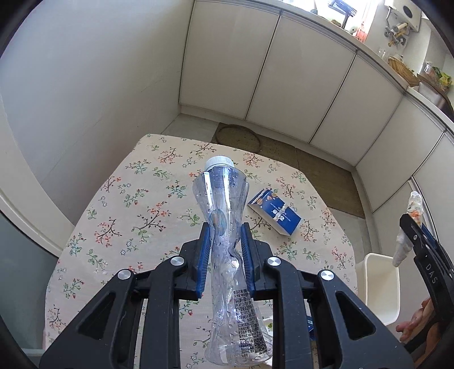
- Camera-to-blue carton near x=267, y=204 range (cm)?
- 34.0 centimeters.
- Please estimate the real-world length of the blue carton near x=267, y=204, taking its longest visible dimension. (Unit: cm)
- 10.5 centimeters.
